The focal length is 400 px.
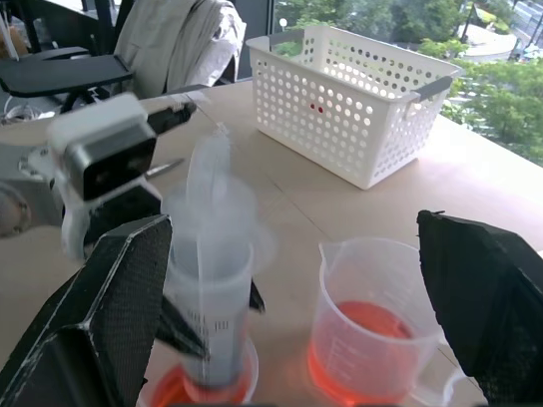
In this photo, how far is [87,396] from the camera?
2.44 inches

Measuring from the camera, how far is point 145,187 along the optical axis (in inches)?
8.97

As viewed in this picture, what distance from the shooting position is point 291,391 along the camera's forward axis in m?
0.301

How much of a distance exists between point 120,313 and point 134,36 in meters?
1.487

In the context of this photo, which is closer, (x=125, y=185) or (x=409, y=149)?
(x=125, y=185)

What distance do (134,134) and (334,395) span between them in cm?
24.4

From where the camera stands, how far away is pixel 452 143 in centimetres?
65.2

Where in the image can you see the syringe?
[210,290]

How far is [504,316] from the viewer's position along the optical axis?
0.069 meters

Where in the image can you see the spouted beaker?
(373, 320)

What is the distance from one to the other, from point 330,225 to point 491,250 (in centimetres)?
39.6

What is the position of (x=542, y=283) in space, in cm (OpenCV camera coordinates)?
(4.4, 1.3, 6.5)

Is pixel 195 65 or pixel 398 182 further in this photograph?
pixel 195 65

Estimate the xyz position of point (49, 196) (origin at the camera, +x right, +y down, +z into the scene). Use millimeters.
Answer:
(-153, -5, 259)

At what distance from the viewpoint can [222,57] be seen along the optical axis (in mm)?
1132

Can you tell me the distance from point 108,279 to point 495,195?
58.7 centimetres

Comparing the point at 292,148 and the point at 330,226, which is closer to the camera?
the point at 330,226

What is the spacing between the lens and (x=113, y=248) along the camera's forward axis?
0.239ft

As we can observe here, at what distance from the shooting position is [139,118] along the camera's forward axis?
0.195m
